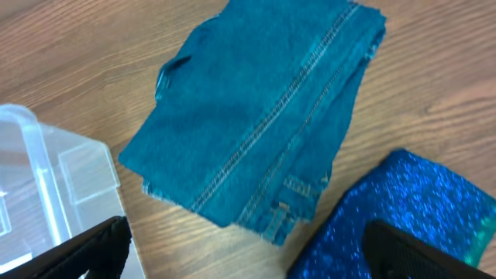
Q: If you covered the left half of this photo with your hand, would most of the container at (49, 166) still be visible?
A: no
Q: Would a gripper starting at the left edge of the image have less or more risk of hitting the blue garment at (411, 194) than one at the right edge?
A: less
